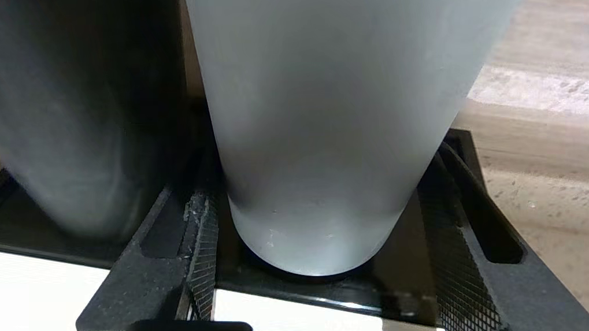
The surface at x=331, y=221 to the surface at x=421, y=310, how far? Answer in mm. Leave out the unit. 56
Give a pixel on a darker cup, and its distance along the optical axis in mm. x=51, y=84, 88 millimetres
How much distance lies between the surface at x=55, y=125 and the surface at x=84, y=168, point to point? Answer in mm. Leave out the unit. 17
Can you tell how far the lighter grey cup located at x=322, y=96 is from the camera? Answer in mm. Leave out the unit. 69
